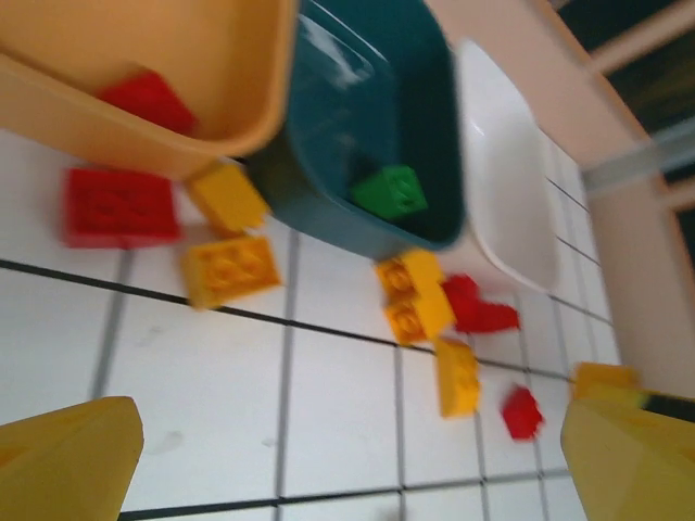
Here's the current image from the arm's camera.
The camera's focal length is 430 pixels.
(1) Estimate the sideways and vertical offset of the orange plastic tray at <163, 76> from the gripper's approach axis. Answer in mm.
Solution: It's 111mm left and 59mm up in the gripper's frame.
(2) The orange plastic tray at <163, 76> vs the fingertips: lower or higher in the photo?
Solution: The orange plastic tray at <163, 76> is higher in the photo.
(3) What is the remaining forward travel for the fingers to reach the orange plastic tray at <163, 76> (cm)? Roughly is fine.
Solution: 21cm or so.
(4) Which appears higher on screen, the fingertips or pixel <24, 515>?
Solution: In the 2D image, the fingertips appear higher than pixel <24, 515>.
